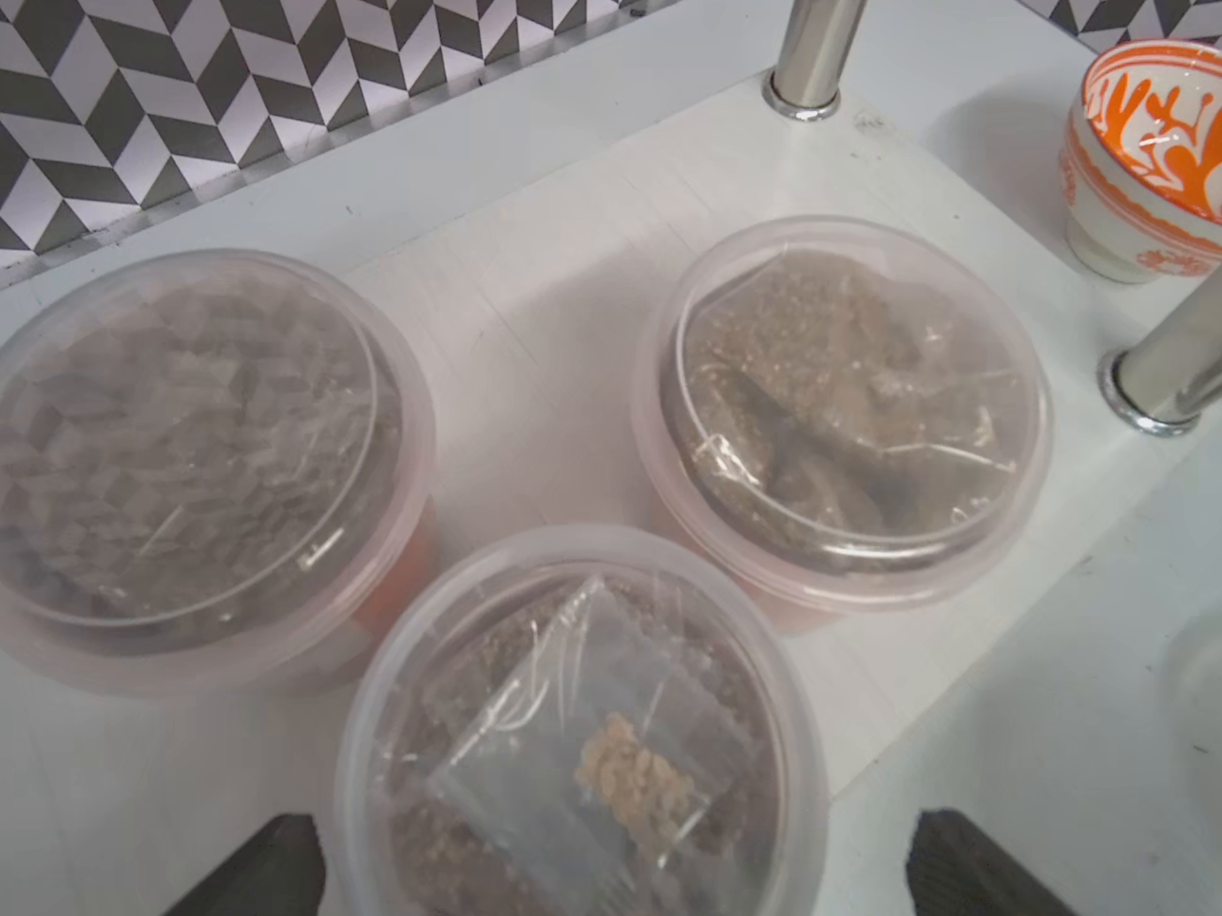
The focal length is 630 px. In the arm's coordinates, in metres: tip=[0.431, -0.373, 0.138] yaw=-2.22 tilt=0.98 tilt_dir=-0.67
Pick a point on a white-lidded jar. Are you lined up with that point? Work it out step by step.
White-lidded jar: at (184, 518)
Spot straight below the gripper: (581, 822)
Offset right in the picture: about -0.066 m
Offset up in the picture: about 0.042 m
Picture right, in the arm's axes = (cos(yaw), sin(yaw)) = (cos(-2.22), sin(-2.22)) = (-0.605, -0.797)
Picture up, in the arm's axes = (-sin(yaw), cos(yaw)) = (0.797, -0.605)
Move = offset right * picture right + offset up * picture up = -0.066 * (-0.605, -0.797) + 0.042 * (0.797, -0.605) = (0.073, 0.027) m
Target = tip + move = (0.431, -0.373) + (0.073, 0.027) = (0.504, -0.346) m
Length of the move = sqrt(0.073^2 + 0.027^2) = 0.078 m
Lined up (within 0.02 m)? 0.078 >= 0.02, so no
